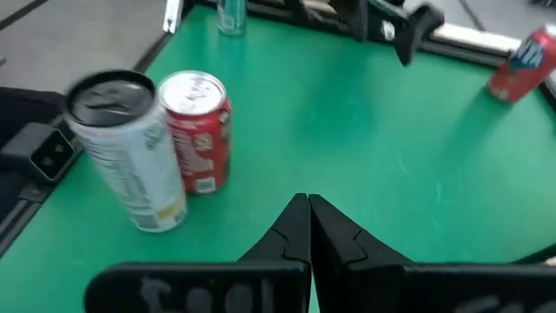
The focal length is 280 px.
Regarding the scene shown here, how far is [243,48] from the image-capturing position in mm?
507

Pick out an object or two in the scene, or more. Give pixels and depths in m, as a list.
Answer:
- silver can (130, 149): 0.181 m
- red can (199, 130): 0.235 m

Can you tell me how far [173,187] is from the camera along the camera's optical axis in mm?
243

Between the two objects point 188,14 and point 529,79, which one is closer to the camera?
point 529,79

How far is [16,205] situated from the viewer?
0.283 meters

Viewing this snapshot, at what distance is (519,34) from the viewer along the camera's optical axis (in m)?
2.866

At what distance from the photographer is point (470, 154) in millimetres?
424

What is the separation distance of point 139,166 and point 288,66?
0.357 metres

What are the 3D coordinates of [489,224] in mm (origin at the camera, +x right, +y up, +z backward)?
(261, -85, -351)

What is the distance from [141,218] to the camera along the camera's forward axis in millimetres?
254

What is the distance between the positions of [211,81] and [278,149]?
0.149 metres

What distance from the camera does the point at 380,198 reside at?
35.0cm

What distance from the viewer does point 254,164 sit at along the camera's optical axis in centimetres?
35.5

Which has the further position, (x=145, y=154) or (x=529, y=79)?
(x=529, y=79)

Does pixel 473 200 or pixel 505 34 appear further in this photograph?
pixel 505 34

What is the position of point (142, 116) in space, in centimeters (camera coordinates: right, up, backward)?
(-8.7, 2.6, -17.5)

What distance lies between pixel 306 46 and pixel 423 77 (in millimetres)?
231

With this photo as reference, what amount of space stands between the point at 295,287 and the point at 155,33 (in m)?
0.582
